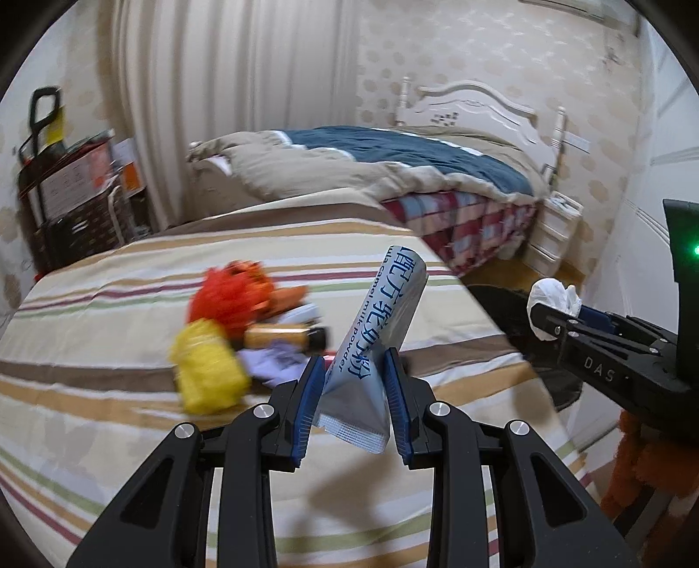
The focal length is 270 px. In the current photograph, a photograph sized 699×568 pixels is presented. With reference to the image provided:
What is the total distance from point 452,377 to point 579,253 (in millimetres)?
2178

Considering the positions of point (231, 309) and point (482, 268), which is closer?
point (231, 309)

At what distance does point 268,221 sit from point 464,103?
226.5cm

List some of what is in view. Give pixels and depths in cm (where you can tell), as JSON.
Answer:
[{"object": "yellow foam net", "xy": [207, 377]}, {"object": "silver milk-powder sachet", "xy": [375, 337], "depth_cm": 10.8}, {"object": "striped table", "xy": [109, 437]}, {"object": "red foam net", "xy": [227, 297]}]

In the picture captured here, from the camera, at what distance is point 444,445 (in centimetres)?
6.1

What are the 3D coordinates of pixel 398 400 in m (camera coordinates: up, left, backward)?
(-0.035, -0.016, -0.083)

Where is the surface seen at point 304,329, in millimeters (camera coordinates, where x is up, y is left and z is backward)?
(-29, 38, -215)

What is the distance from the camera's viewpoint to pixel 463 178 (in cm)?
69.3

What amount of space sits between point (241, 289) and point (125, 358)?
0.152 metres

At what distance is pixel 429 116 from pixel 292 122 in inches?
48.87

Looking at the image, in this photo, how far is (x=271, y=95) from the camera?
5.120ft

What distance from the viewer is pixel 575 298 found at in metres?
0.159

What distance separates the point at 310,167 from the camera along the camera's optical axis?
1.777 ft

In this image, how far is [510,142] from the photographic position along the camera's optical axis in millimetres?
1573

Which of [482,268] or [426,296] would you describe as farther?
[482,268]

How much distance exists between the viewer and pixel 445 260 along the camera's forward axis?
2.742ft

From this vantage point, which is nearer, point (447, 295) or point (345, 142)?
point (447, 295)

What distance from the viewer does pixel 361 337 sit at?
10.9 cm
